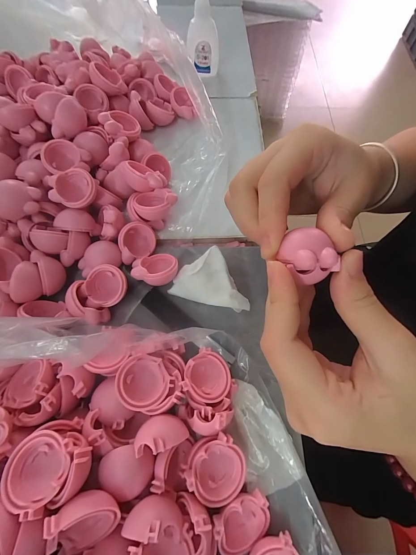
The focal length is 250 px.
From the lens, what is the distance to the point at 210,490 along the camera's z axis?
0.433 ft

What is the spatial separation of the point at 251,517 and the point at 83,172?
246 mm

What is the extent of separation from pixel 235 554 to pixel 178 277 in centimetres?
16.0

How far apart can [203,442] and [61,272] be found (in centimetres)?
15.0

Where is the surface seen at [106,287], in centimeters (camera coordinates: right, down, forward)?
(-7.4, 0.7, 18.5)

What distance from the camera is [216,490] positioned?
0.133 metres

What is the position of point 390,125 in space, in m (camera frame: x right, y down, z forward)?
(1.235, -1.023, 1.706)

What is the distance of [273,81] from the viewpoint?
48.85 inches

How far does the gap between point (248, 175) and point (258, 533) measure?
198mm

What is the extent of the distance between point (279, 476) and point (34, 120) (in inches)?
12.43

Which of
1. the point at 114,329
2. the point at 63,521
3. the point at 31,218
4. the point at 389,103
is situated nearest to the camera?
the point at 63,521

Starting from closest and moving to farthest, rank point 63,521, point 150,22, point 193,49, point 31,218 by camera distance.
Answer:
point 63,521 < point 31,218 < point 150,22 < point 193,49

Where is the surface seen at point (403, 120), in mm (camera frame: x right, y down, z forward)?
(1299, -1046, 1679)

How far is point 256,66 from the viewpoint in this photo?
1.154 m

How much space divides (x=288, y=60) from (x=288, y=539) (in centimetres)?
159.6

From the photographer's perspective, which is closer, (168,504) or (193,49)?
(168,504)

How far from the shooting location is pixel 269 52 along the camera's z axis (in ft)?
3.723

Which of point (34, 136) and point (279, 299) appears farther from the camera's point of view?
point (34, 136)

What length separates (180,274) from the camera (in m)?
0.194

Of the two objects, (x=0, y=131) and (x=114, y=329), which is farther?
(x=0, y=131)

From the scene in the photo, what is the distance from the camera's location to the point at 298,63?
120.0cm

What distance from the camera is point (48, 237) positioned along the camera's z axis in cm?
18.0

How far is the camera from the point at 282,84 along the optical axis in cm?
126.5
